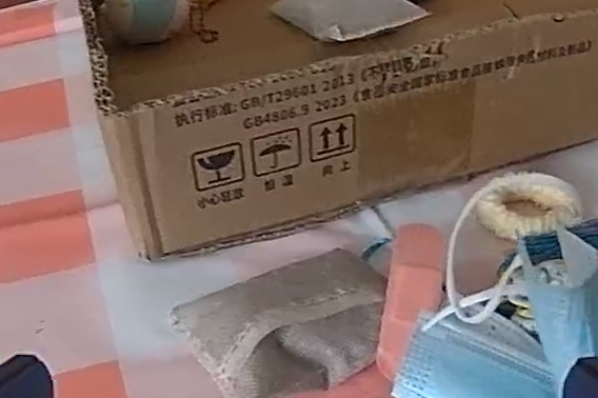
Q: distance between the grey pouch at (296, 327) and the cardboard box at (250, 133) in mm?

79 millimetres

Planning a pinch grasp on the grey pouch at (296, 327): how wide is it in mm?

48 millimetres

Longest side of the grey pouch at (296, 327) — how long in mm?

70 millimetres

What's the camera depth reading for the cardboard box at (250, 133) in mm?

307 millimetres

